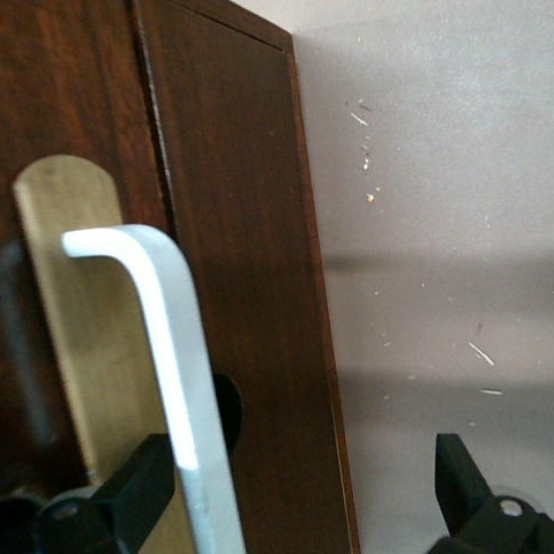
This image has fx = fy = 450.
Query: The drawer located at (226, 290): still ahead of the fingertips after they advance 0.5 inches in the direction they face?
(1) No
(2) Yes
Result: 2
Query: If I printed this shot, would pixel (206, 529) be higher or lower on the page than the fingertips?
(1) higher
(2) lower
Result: 2
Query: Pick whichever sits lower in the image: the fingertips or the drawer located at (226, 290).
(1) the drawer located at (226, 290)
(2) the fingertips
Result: 2
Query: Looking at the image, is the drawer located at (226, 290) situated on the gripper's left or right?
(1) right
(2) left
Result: 2
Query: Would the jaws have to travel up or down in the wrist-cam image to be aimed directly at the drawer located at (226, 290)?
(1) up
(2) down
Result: 1
